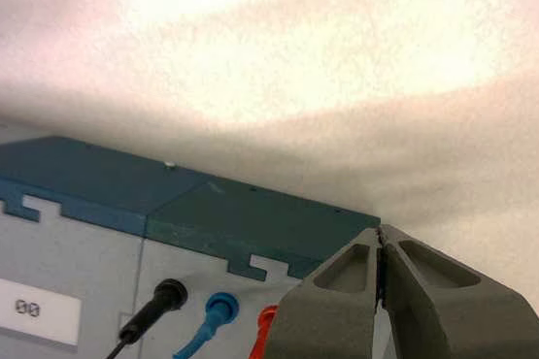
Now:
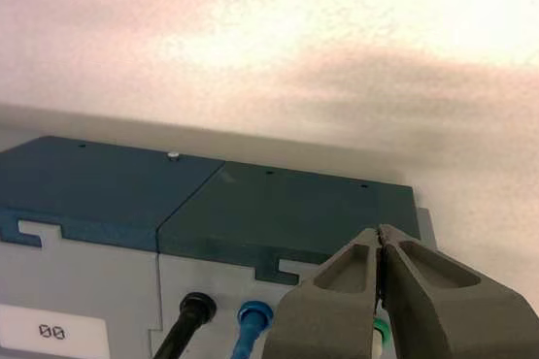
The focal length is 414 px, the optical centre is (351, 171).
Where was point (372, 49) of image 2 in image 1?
[224, 139]
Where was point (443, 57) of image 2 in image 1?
[281, 129]
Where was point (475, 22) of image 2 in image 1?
[296, 96]
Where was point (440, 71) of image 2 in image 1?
[283, 141]
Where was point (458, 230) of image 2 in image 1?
hidden
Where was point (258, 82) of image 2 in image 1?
hidden
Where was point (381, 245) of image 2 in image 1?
on the gripper
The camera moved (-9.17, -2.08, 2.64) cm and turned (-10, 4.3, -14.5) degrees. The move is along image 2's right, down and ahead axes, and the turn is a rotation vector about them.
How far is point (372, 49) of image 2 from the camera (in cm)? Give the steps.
In image 1: (224, 139)
Lens distortion: small
Corrected for the turn = (224, 139) rotated by (10, -4.3, 14.5) degrees = (206, 26)
Disparity in x = 206 - 372 = -166 px
Pixels from centre = 206 - 351 = -145 px
Depth = (focal length * move right - pixels from centre * move ahead) / disparity = (414 * (-9.17) - (-145) * 2.64) / (-166) = (-3796.38 - (-382.8)) / (-166) = -3413.58 / (-166) = 20.6 cm
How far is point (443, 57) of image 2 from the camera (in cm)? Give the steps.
In image 1: (281, 129)
Lens distortion: small
Corrected for the turn = (281, 129) rotated by (10, -4.3, 14.5) degrees = (268, 32)
Disparity in x = 268 - 443 = -175 px
Pixels from centre = 268 - 351 = -83 px
Depth = (focal length * move right - pixels from centre * move ahead) / disparity = (414 * (-9.17) - (-83) * 2.64) / (-175) = (-3796.38 - (-219.12)) / (-175) = -3577.26 / (-175) = 20.4 cm
